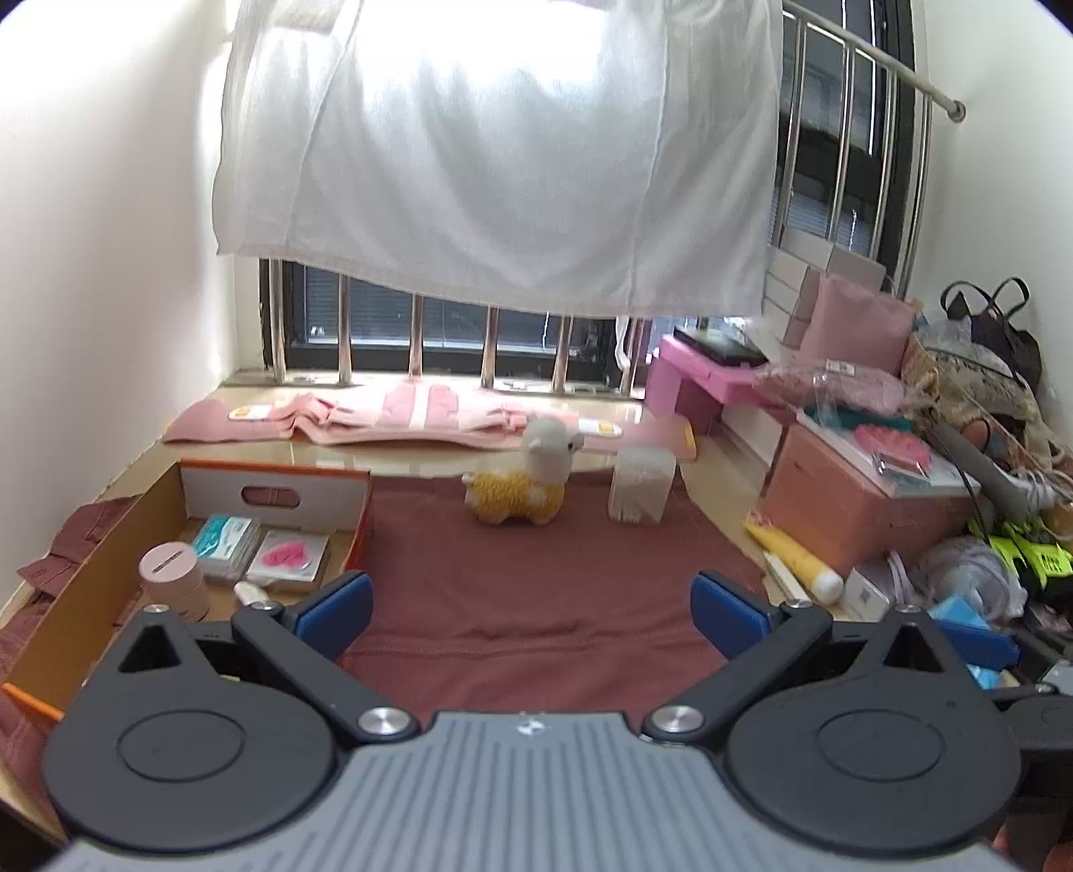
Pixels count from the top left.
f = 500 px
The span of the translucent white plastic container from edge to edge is 2.6in.
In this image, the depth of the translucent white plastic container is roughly 21.4in.
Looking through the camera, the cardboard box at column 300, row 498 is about 18.6in away.
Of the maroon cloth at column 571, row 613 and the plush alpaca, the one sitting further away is the plush alpaca.
